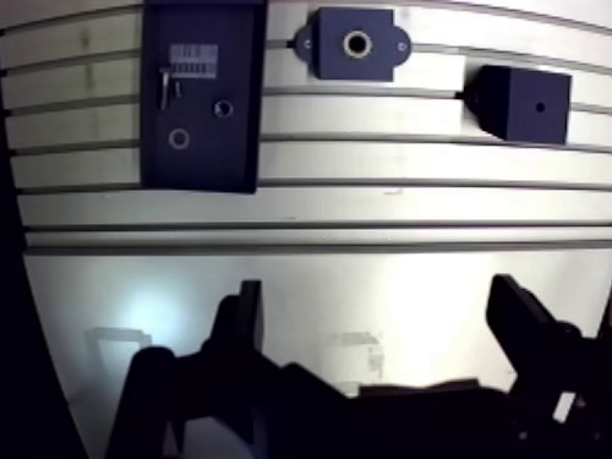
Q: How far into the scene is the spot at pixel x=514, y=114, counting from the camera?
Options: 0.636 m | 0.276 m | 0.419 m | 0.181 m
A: 0.419 m
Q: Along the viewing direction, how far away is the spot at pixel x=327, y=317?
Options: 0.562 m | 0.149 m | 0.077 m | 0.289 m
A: 0.562 m
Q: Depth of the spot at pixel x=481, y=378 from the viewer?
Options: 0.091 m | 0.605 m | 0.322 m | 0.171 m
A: 0.605 m
